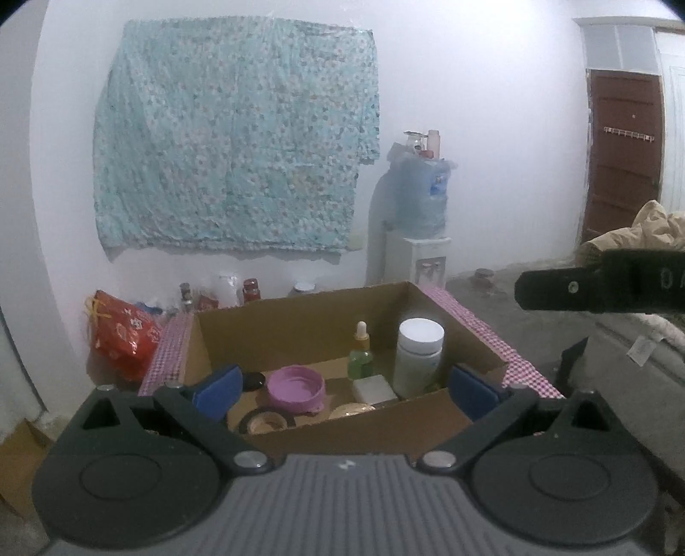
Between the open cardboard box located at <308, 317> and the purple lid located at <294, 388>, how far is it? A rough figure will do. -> Somewhere around 10 cm.
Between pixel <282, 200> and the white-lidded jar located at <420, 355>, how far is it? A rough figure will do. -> Somewhere around 124 cm.
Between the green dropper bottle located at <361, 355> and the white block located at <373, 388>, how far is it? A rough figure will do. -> Somewhere around 4 cm.
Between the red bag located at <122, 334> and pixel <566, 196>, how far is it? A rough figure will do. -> Somewhere around 299 cm.
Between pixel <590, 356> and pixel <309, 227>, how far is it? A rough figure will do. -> Somewhere around 128 cm.
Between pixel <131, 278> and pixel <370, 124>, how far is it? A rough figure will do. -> Somewhere around 138 cm.
